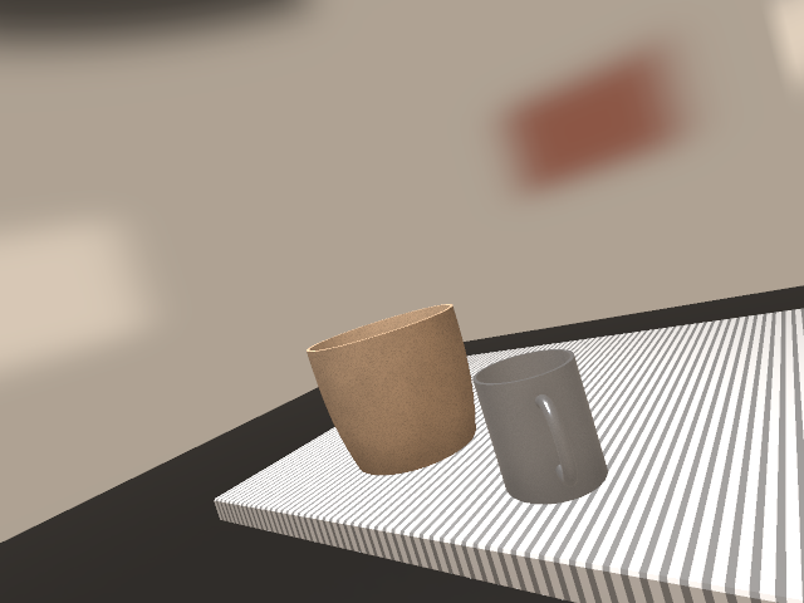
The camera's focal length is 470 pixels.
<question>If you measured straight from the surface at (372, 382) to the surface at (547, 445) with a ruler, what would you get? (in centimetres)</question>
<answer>18.7 cm</answer>
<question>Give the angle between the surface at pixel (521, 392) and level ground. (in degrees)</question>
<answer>90°</answer>
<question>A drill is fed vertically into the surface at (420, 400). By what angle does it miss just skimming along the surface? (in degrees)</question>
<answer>6°</answer>
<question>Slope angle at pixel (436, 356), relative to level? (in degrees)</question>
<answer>88°</answer>
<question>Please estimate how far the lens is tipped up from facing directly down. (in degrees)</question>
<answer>87°</answer>
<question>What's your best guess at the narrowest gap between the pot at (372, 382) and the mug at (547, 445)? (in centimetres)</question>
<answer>7.4 cm</answer>
